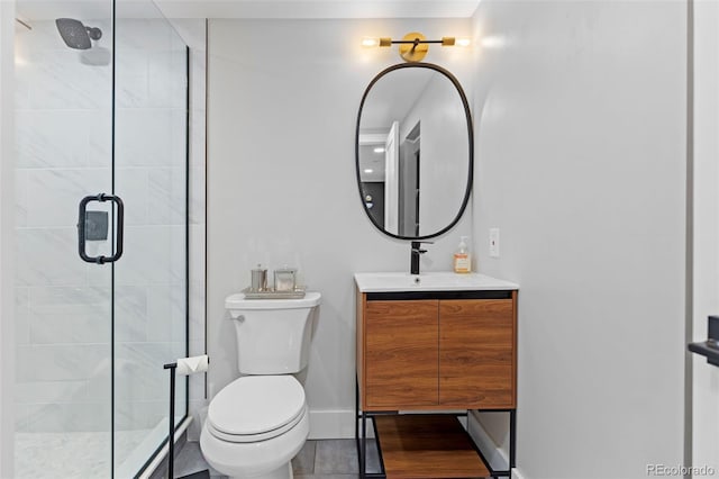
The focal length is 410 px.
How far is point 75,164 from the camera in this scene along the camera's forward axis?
4.91 ft

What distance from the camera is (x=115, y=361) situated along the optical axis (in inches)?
62.7

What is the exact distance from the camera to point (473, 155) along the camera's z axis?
7.25ft

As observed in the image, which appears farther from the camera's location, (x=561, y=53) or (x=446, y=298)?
(x=446, y=298)

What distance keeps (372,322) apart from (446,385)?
39cm

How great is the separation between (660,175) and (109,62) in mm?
1793

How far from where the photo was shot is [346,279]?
7.35 ft

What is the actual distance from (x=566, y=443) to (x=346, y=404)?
122 centimetres

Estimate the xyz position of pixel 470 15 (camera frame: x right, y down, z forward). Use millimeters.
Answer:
(591, -1198, 2205)

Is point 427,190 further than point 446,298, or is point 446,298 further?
point 427,190

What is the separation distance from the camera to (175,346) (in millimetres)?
2102

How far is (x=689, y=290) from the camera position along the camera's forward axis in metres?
0.85

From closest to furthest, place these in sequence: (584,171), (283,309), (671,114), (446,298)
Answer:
(671,114)
(584,171)
(446,298)
(283,309)

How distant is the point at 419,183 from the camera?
87.7 inches

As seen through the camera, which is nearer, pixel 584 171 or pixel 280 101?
pixel 584 171

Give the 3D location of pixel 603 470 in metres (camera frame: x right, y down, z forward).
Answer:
(0.66, 0.62, 1.11)

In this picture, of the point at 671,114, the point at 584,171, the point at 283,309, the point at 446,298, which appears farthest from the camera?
the point at 283,309

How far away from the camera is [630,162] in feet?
3.29

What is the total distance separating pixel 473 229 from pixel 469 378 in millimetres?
864

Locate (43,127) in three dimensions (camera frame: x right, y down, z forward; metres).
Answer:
(-1.10, -0.39, 1.43)

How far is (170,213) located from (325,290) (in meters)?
0.87

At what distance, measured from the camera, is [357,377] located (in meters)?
2.12

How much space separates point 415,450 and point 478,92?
1.79 metres
